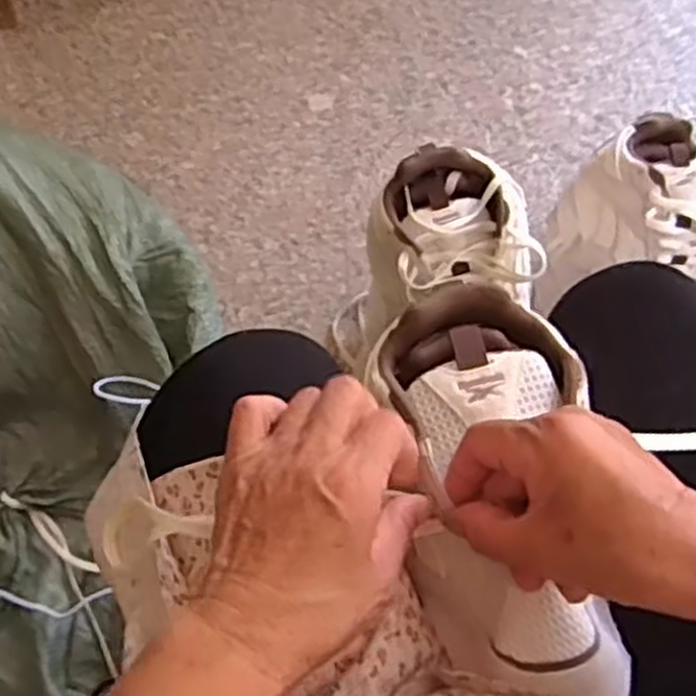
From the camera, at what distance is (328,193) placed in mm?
1007

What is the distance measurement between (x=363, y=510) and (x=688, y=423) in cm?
19.7

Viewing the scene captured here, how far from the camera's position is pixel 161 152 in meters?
1.039

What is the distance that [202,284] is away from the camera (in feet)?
2.815

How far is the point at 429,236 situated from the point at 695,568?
408 mm

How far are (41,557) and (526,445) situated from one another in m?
0.626

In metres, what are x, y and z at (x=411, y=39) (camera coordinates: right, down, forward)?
(0.085, -0.436, 1.130)

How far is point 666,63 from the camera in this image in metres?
1.120

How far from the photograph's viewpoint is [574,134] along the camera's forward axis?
1059 mm

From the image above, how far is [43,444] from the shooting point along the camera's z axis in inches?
33.07

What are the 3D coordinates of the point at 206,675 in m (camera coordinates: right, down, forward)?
(-0.054, 0.120, 0.301)

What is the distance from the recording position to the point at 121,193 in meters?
0.855

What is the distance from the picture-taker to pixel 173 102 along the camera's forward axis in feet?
3.531

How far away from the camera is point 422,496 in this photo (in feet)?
1.295

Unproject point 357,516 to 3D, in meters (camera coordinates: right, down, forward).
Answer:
(0.002, 0.068, 0.337)

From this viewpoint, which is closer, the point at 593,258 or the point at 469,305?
the point at 469,305

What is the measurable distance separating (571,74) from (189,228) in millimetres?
553

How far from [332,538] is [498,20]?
1.014 meters

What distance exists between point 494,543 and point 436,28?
0.951 meters
